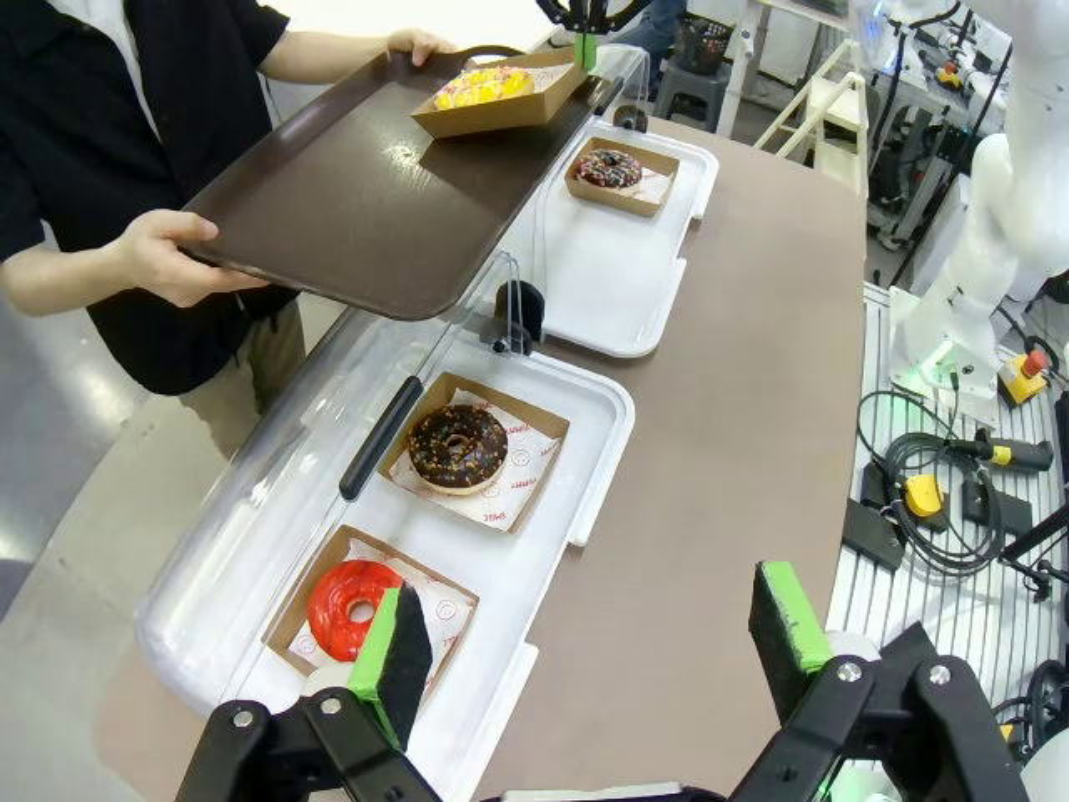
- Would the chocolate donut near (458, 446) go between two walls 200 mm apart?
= yes
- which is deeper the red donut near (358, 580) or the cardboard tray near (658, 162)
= cardboard tray
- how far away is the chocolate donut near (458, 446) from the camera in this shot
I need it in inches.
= 22.2
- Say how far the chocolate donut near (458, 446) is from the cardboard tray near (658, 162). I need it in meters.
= 0.564
